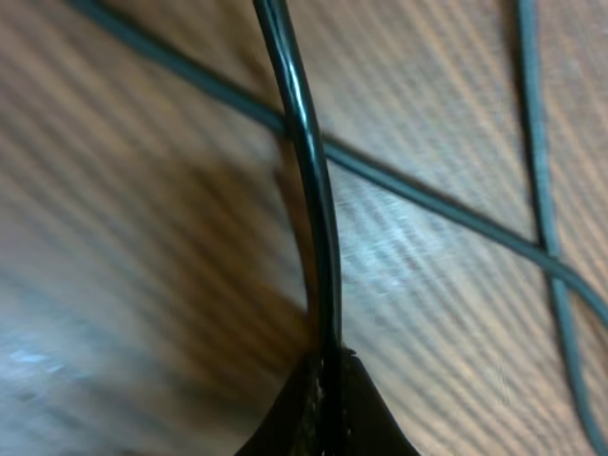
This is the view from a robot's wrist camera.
Depth-wise, point (303,94) or point (560,342): which comes first? -> Point (303,94)
Depth-wise, point (397,407) or point (63,262): which comes first? -> Point (63,262)
Depth-wise, point (601,384) or point (188,110): which comes first? -> Point (188,110)
depth from camera for point (468,351)
Roughly is fine. -> ~11 cm
